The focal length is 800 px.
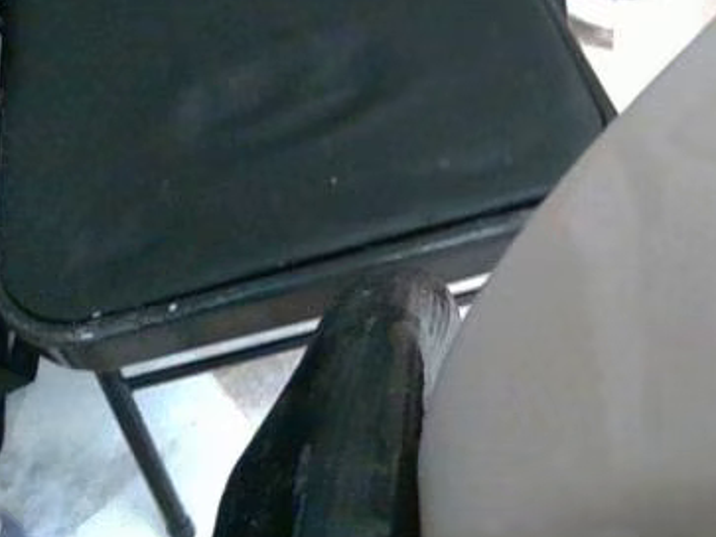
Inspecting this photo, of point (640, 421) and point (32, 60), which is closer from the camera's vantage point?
point (640, 421)

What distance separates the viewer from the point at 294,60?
517mm

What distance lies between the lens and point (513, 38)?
19.84 inches

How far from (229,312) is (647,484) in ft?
1.272

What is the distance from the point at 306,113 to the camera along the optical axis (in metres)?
0.491

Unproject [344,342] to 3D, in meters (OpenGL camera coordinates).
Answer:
(-0.001, -0.007, -0.075)

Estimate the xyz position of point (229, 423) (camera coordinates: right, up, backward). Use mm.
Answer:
(-130, -158, -824)

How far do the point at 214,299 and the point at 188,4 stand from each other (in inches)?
9.40

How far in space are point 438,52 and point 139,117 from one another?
19.3 cm

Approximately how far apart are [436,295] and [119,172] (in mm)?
434

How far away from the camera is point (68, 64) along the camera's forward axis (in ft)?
1.782

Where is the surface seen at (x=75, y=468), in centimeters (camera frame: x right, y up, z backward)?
(-28.4, -20.2, -81.9)

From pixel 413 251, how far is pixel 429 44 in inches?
6.06

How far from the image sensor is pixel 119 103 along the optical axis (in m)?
0.517

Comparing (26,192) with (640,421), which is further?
(26,192)

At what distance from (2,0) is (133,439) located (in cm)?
37.1

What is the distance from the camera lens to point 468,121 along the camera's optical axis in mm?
470

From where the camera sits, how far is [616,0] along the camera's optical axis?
40.56 inches

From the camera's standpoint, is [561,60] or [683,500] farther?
[561,60]

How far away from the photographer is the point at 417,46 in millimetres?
510

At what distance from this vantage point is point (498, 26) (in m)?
0.511
